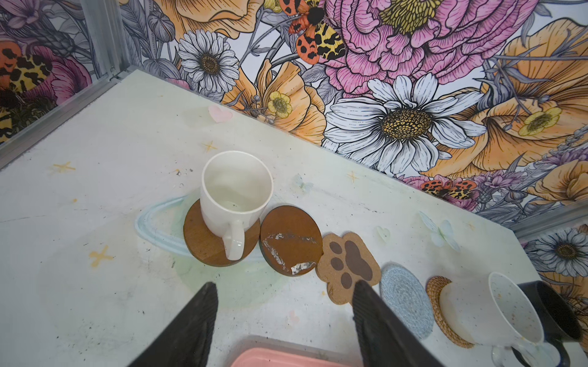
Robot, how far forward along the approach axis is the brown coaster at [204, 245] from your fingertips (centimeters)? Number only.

15.3

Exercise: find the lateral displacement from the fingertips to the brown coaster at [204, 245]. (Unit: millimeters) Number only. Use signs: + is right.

-110

